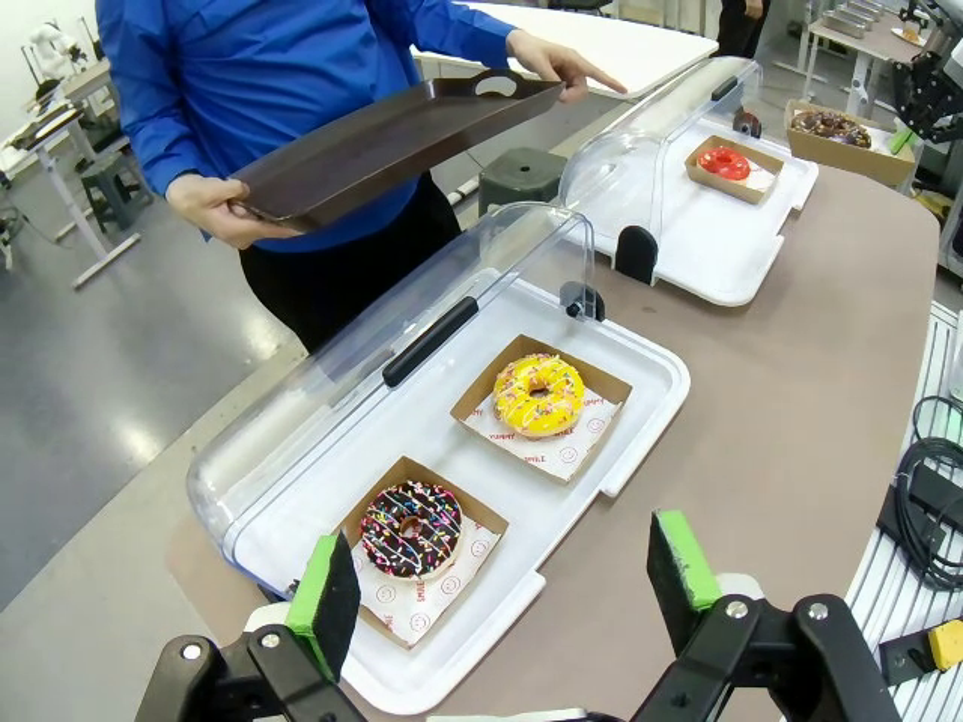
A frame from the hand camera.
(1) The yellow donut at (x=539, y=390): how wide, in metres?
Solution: 0.089
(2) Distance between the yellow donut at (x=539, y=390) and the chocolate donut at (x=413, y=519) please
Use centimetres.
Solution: 18.7
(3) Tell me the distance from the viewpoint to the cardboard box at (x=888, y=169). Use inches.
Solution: 16.9
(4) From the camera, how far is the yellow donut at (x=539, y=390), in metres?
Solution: 0.557
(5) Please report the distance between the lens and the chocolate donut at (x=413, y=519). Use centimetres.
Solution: 46.7
